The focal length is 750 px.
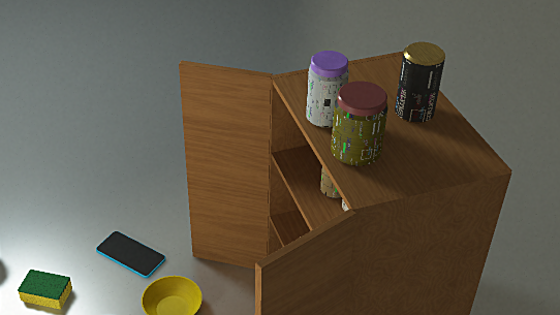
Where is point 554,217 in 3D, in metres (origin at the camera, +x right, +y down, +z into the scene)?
(0.667, 0.146, 1.871)

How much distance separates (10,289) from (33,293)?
0.289ft

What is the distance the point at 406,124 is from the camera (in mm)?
1266

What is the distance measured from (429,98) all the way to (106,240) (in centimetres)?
88.4

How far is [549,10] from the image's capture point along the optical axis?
8.721 ft

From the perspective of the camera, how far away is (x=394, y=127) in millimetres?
1259

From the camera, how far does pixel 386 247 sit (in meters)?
1.190

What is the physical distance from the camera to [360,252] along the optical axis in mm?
1175

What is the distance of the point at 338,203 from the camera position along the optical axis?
1.367 meters

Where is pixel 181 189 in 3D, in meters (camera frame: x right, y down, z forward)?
(-0.252, 0.082, 1.912)

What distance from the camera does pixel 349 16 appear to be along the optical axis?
260.8 cm

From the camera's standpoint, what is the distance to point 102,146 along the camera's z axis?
6.683ft

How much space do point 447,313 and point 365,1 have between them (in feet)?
5.110
